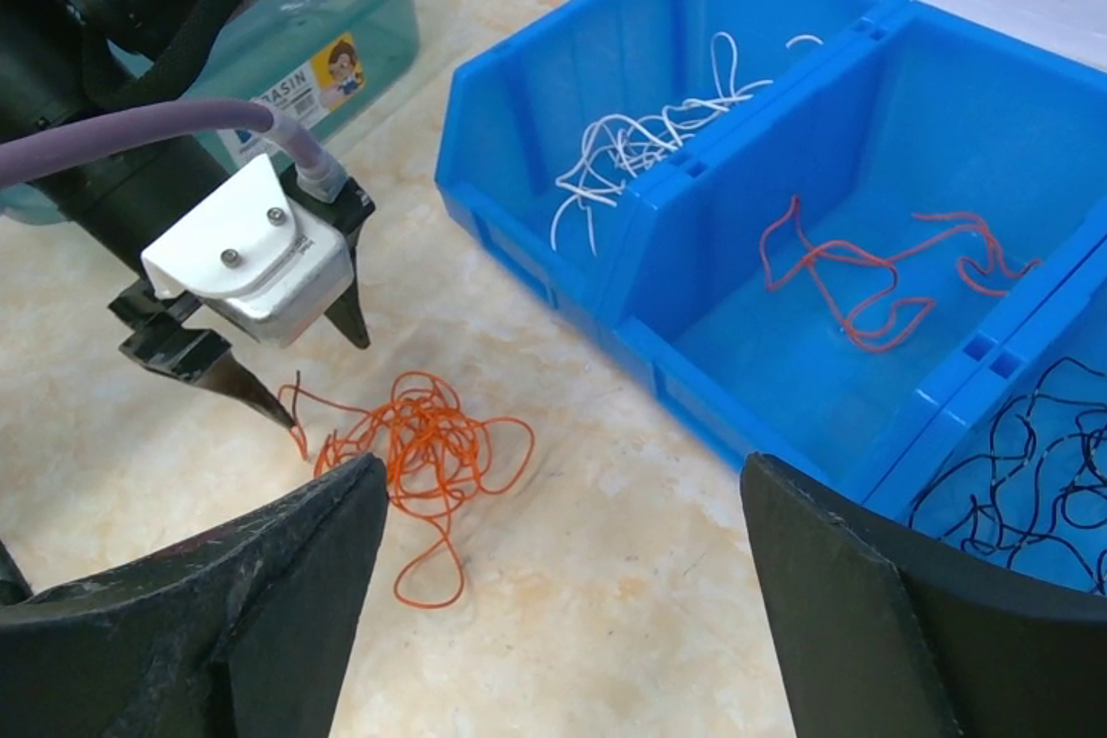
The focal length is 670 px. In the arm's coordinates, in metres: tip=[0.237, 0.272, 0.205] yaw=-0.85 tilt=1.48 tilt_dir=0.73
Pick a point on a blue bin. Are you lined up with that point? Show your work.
Blue bin: pixel (949, 122)
Spot straight below the gripper: (622, 654)
Offset right in the picture ≈ 0.195 m
Offset up in the picture ≈ 0.254 m
Picture right, in the arm's axes = (cos(yaw), sin(yaw)) = (cos(-0.85), sin(-0.85)) = (0.660, -0.751)
Picture up, in the arm's axes = (-sin(yaw), cos(yaw)) = (0.751, 0.660)
Move = offset right × picture right + offset up × picture up = 0.195 × (0.660, -0.751) + 0.254 × (0.751, 0.660) = (0.319, 0.021) m
New position = tip + move = (0.237, 0.272) + (0.319, 0.021) = (0.556, 0.293) m
Length of the move = √(0.319² + 0.021²) = 0.320 m
Lined up (within 0.02 m)? 0.320 ≥ 0.02, so no
